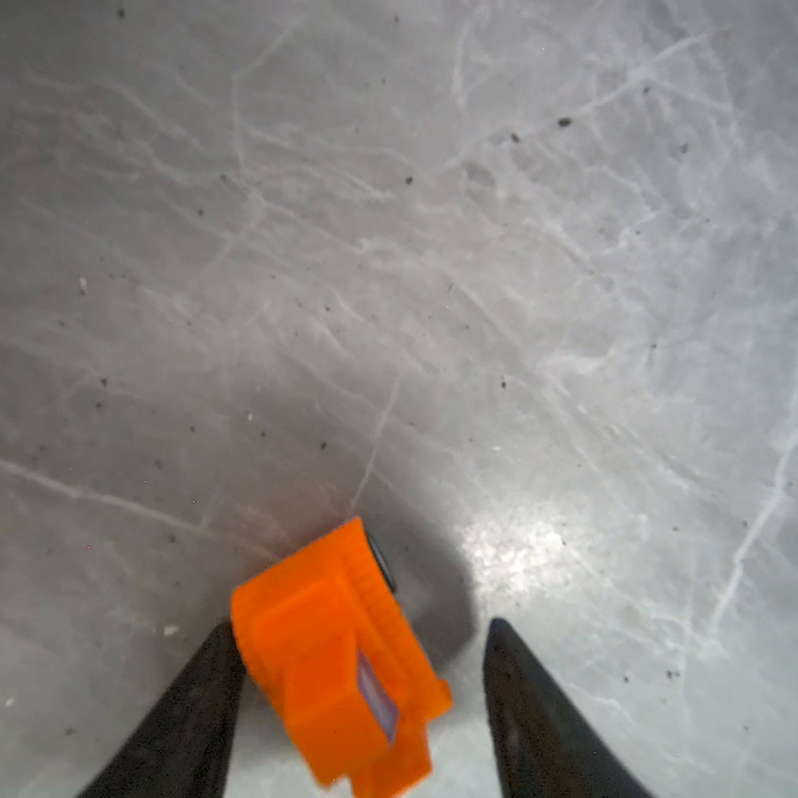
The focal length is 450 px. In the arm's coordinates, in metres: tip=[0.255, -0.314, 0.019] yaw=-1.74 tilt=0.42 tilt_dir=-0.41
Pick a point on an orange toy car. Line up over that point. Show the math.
Orange toy car: pixel (332, 655)
Where the gripper would land: (359, 649)
Error right in the image ≈ -0.007 m
Error up in the image ≈ 0.009 m
Image right, in the arm's axes = (cos(yaw), sin(yaw)) = (cos(-1.74), sin(-1.74)) = (-0.168, -0.986)
Image up, in the arm's axes = (-sin(yaw), cos(yaw)) = (0.986, -0.168)
Move = error right × image right + error up × image up = -0.007 × (-0.168, -0.986) + 0.009 × (0.986, -0.168) = (0.010, 0.005) m
New position = tip + move = (0.255, -0.314) + (0.010, 0.005) = (0.265, -0.309) m
Length of the move = √(0.010² + 0.005²) = 0.011 m
Already lined up (within 0.02 m)? 0.011 < 0.02, so yes
